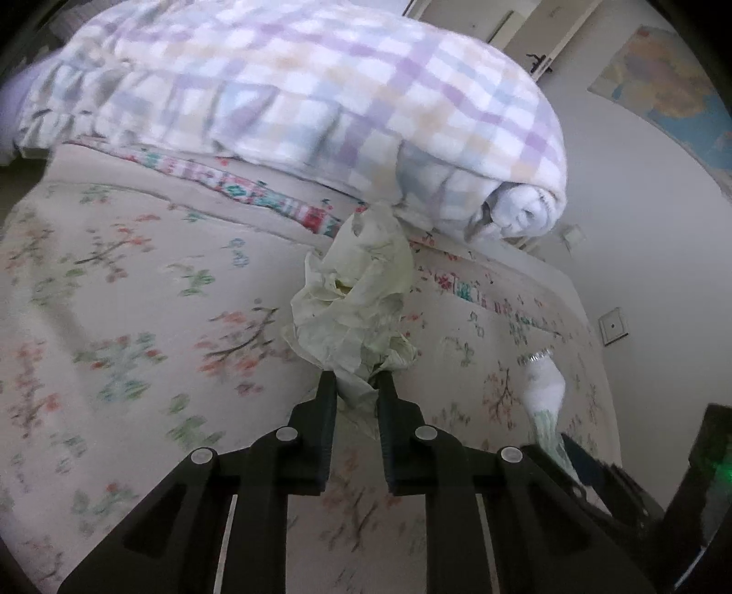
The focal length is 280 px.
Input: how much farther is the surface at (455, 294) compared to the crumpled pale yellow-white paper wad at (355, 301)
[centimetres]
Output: Approximately 11.4cm.
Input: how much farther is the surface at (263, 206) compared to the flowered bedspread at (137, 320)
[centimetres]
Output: Approximately 7.3cm.
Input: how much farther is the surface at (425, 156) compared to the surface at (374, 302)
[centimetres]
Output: Approximately 5.3cm.
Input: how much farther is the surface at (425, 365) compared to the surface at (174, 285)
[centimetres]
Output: Approximately 4.3cm.
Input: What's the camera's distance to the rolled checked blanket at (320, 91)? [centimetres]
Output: Approximately 14.1cm.
